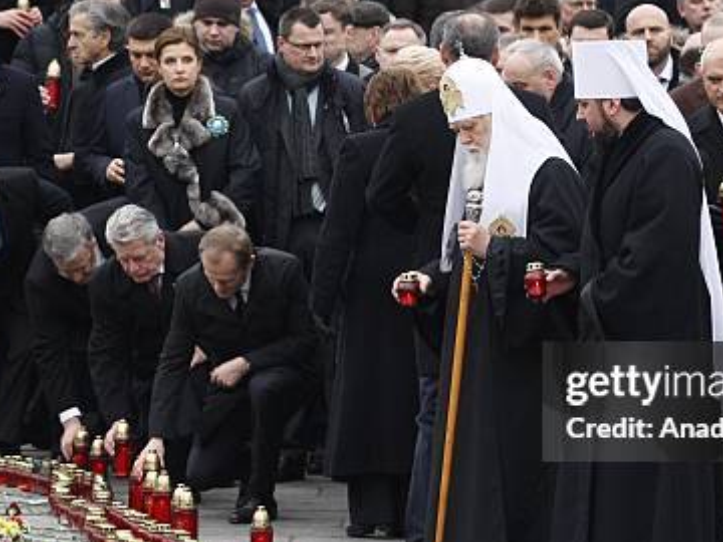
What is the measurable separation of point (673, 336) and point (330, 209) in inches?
105

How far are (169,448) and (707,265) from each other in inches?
158

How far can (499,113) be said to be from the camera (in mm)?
13535

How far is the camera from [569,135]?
15.2 metres

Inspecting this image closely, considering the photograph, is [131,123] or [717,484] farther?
[131,123]

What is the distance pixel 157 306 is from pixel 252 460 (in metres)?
1.10

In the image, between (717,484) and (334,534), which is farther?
(334,534)

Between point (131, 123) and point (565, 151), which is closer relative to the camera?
point (565, 151)

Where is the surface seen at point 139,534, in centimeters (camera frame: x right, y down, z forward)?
(-98, 117, 1418)

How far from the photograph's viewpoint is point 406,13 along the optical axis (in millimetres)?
19149

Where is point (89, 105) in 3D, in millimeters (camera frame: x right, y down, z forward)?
(-1493, -909, 17612)

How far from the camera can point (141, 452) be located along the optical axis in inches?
634

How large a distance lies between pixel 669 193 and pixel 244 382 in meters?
3.58

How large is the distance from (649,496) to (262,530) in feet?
5.41

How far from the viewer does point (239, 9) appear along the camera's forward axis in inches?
699

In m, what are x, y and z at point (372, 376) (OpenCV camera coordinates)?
(0.05, 0.50, 15.21)

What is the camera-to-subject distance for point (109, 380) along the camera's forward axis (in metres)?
16.4

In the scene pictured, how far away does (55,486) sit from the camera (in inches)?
614

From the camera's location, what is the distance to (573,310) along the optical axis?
1339cm

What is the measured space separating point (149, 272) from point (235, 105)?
3.87ft

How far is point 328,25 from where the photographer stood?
677 inches
